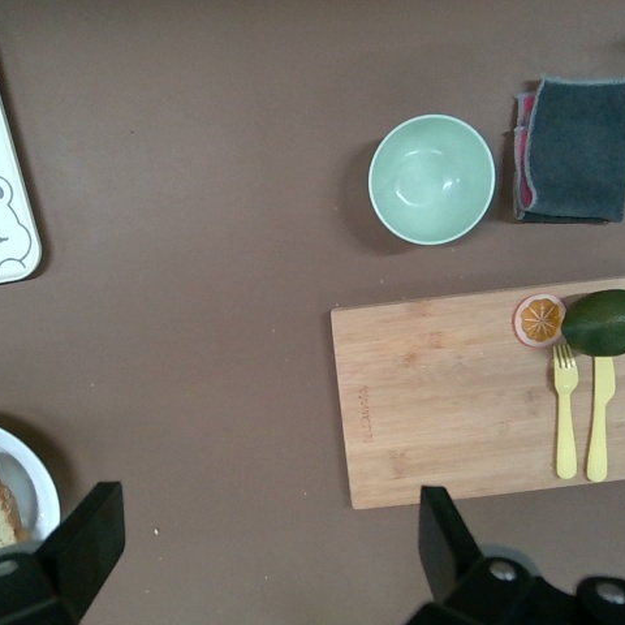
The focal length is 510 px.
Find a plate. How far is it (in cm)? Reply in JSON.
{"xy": [30, 475], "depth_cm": 56.9}
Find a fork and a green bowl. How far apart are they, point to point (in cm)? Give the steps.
Fork: pixel (565, 410), depth ≈ 55.6 cm
Green bowl: pixel (430, 179), depth ≈ 51.4 cm
Offset across the image ≈ 29.4 cm
Depth offset = 55.6 − 51.4 = 4.2 cm
Distance = √(offset across the image² + depth offset²) = √(29.4² + 4.2²) = 29.7 cm
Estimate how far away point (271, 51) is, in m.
0.504
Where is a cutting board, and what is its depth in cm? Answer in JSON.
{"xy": [449, 391], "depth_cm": 55.7}
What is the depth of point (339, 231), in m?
0.537
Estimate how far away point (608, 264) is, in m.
0.540
